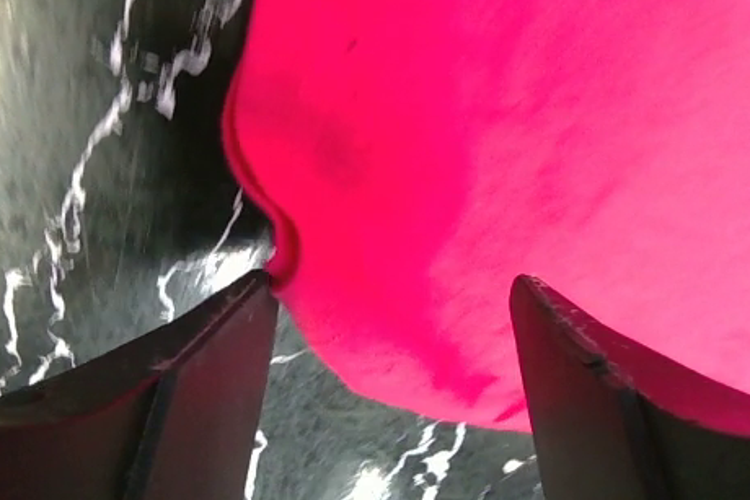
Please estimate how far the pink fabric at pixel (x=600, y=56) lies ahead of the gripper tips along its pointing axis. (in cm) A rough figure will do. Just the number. 6
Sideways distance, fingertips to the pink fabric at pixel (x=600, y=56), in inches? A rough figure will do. right: 2
